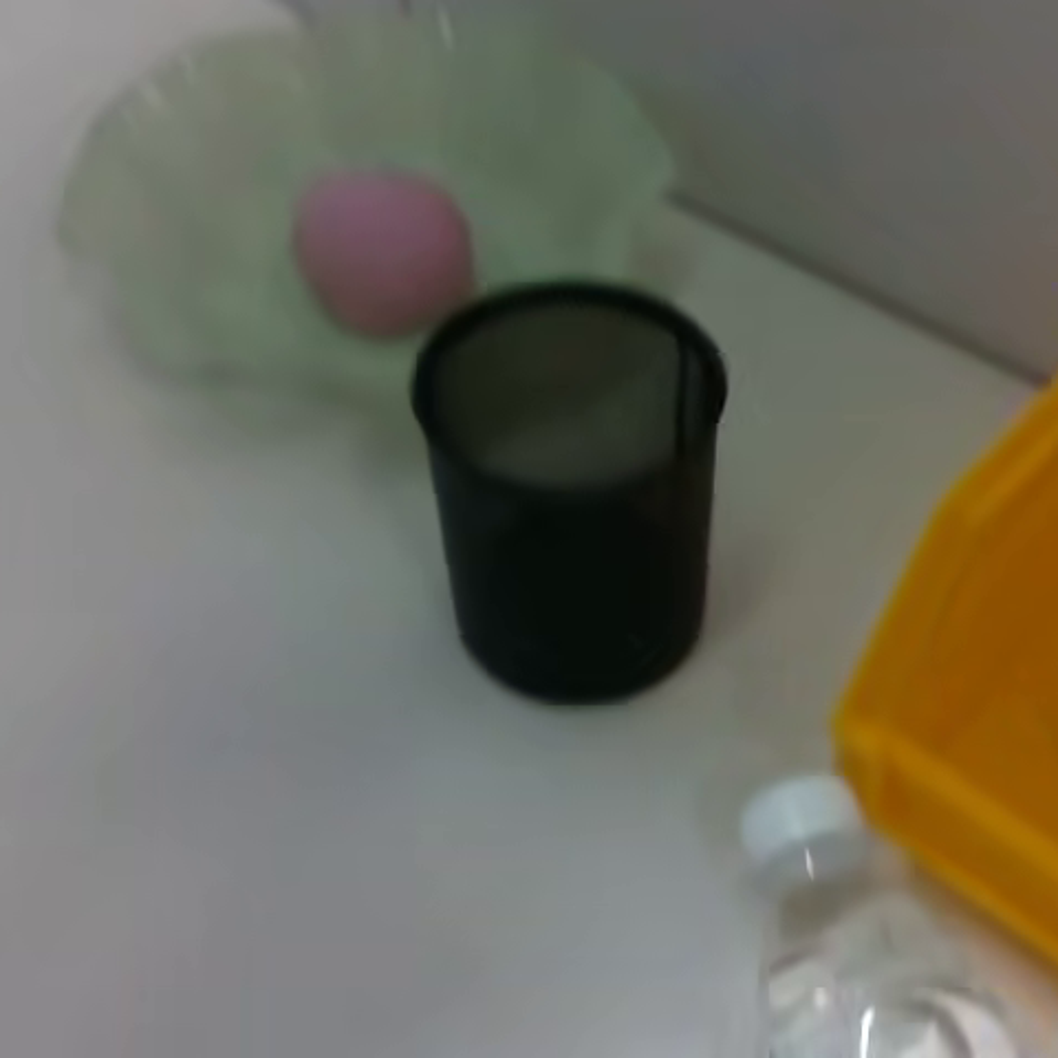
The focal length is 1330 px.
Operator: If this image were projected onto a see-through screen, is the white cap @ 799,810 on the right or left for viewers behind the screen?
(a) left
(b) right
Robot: a
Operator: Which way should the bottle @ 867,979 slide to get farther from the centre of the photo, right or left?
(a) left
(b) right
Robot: b
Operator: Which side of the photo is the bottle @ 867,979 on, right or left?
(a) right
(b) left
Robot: a
